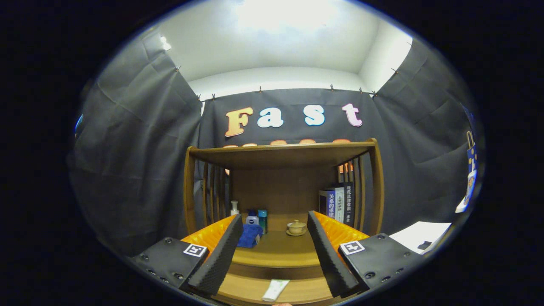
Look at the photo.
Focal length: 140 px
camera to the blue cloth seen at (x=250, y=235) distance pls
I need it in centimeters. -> Roughly 52 centimeters
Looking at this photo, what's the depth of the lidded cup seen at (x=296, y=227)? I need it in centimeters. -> Roughly 61 centimeters
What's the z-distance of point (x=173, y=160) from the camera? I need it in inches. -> Roughly 37 inches
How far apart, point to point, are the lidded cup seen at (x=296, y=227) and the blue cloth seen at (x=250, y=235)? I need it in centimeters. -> Roughly 23 centimeters
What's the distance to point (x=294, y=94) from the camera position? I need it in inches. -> Roughly 53 inches
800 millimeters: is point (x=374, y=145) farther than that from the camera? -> No
